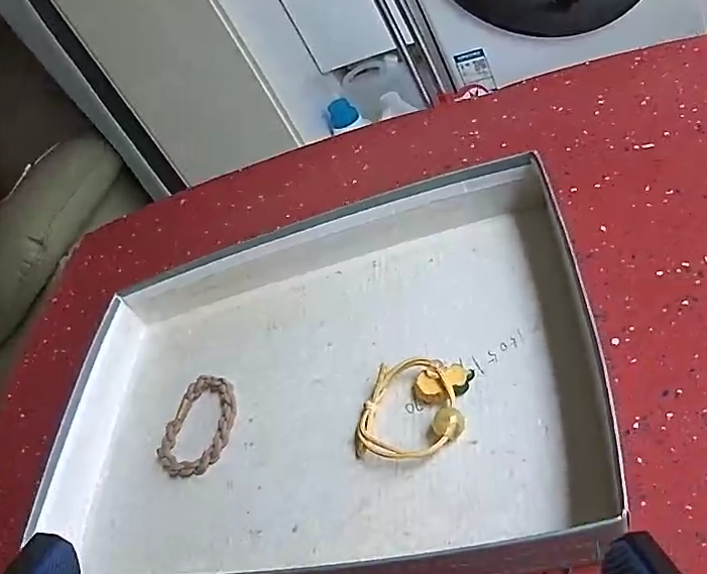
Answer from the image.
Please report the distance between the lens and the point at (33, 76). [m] 1.294
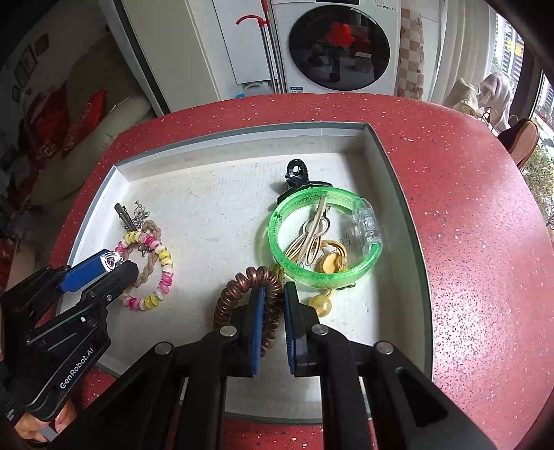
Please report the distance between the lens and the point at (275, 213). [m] 0.143
